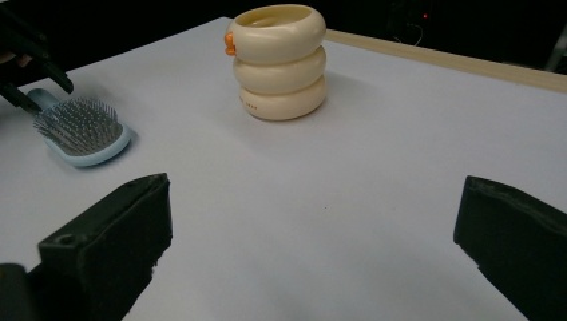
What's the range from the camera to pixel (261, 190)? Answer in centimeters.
25
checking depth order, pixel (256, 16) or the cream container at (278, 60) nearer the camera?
cream container at (278, 60)
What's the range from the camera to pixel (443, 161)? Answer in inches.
10
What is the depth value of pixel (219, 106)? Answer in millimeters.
369
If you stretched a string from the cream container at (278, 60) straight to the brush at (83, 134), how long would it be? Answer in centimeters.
22
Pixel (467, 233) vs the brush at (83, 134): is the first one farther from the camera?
no
